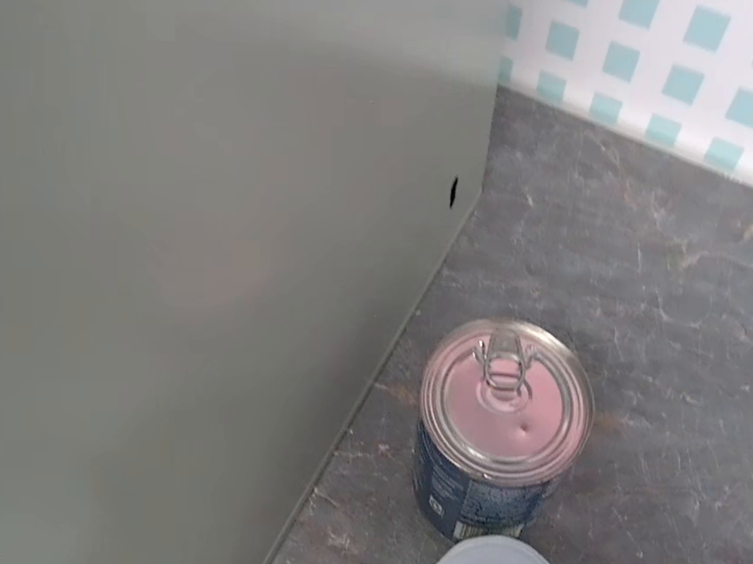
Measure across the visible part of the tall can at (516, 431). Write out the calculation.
Real span ≈ 8.0 cm
Endpoints: (419, 424), (586, 437)
Span in pixels = √((586 - 419)² + (437 - 424)²) = 168 px
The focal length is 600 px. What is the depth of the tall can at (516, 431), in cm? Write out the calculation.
Depth = focal length × real span / span in pixels = 600 × 8.0 / 168 = 28.6 cm
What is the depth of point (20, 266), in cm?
13.5
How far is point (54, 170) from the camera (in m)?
0.132
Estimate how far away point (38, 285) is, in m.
0.142
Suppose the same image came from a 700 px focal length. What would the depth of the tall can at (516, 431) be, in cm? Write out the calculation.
Depth = focal length × real span / span in pixels = 700 × 8.0 / 168 = 33.3 cm
